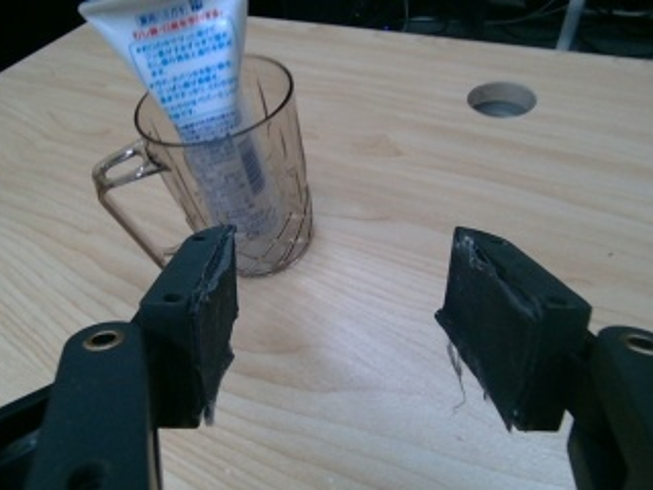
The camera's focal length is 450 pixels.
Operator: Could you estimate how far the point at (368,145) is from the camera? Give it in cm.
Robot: The point at (368,145) sits about 32.9 cm away.
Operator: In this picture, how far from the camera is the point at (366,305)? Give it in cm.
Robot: Around 24.0 cm.
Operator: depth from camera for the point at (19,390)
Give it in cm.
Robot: I'd say 23.0 cm.
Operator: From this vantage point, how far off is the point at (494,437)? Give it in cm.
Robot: The point at (494,437) sits about 19.1 cm away.
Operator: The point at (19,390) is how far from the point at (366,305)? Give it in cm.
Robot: Estimated: 19.3 cm.
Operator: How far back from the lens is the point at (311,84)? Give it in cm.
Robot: 39.8 cm or so.
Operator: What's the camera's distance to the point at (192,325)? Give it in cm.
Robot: 7.0 cm, roughly.
